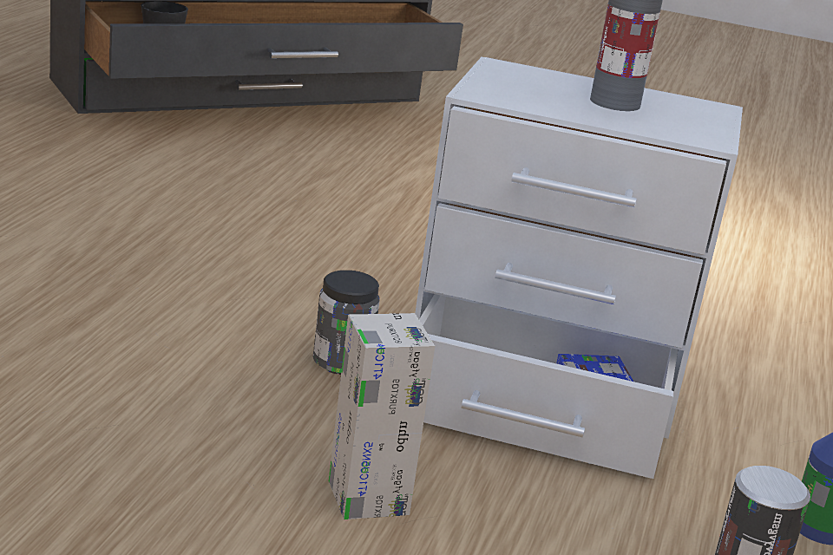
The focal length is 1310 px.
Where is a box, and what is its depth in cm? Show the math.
Position in the image: (380, 414)
Edge pixels: (369, 517), (393, 314)
Size in pixels = √((393 - 369)² + (517 - 314)²) = 204 px
Actual size ≈ 21.4 cm
Depth = focal length · actual size / size in pixels = 1310 · 21.4 / 204 = 137.4 cm
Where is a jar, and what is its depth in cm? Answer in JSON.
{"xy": [335, 310], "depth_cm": 158.0}
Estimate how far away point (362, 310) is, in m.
1.580
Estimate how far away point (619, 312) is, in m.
1.522
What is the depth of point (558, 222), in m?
1.498
